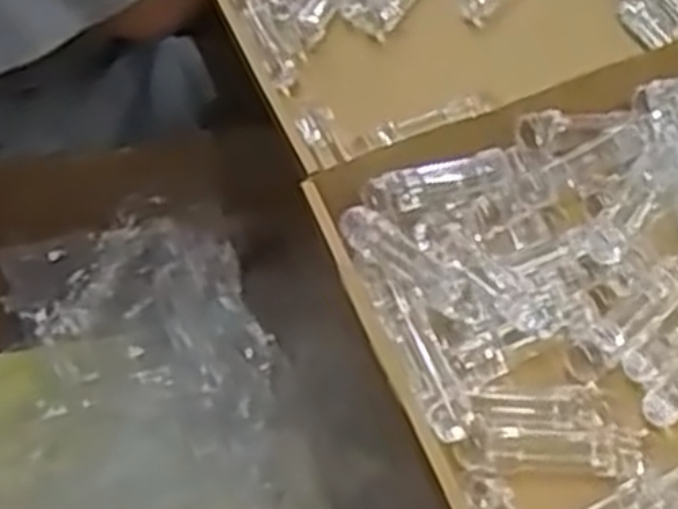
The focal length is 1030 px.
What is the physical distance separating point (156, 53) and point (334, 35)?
0.262 meters

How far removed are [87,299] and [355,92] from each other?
308 millimetres

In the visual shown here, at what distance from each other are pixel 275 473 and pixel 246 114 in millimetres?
279

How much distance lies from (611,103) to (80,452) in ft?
1.532

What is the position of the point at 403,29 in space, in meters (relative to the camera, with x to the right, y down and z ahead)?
(0.047, -0.159, 0.724)

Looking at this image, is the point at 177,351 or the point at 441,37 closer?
the point at 441,37

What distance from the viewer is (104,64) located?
907 millimetres

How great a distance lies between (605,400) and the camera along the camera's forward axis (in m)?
0.488

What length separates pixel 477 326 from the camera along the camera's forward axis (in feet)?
1.740

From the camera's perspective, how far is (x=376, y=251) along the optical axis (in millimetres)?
551

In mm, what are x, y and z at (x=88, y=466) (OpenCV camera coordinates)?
(-174, 151, 805)

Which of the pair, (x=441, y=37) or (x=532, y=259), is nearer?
(x=532, y=259)

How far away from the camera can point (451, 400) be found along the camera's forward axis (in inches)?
18.92

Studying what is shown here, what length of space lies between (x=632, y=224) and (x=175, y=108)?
53.6 cm

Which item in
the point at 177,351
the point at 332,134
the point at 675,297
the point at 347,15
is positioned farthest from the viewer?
the point at 177,351

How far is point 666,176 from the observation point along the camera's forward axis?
56.0 cm

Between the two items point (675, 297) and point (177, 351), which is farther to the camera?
point (177, 351)

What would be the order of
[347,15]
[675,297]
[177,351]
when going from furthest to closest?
[177,351], [347,15], [675,297]

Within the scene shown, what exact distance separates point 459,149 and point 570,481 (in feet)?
0.646

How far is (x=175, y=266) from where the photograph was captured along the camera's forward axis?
0.870 meters

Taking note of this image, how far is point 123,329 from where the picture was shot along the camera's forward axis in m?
0.862

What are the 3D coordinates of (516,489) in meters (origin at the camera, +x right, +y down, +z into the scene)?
(0.083, 0.109, 0.479)

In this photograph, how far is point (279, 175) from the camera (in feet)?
2.887
